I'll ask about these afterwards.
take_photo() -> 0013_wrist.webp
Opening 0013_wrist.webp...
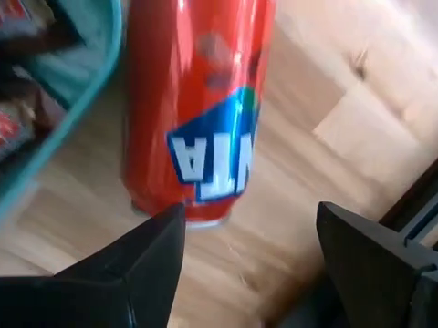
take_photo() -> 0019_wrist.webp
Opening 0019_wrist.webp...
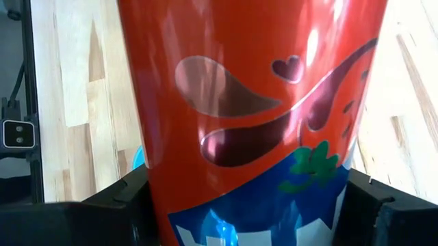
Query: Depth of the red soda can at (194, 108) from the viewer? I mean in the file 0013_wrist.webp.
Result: About 117 mm from the camera.
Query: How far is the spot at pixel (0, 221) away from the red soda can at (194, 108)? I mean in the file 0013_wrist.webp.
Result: Roughly 153 mm.
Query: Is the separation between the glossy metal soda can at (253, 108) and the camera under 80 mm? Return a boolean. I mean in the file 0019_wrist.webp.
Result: True
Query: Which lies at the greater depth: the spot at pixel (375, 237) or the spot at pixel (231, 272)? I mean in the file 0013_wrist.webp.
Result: The spot at pixel (231, 272) is further away.
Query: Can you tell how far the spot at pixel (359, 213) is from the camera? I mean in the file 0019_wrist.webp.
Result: Somewhere near 69 mm.
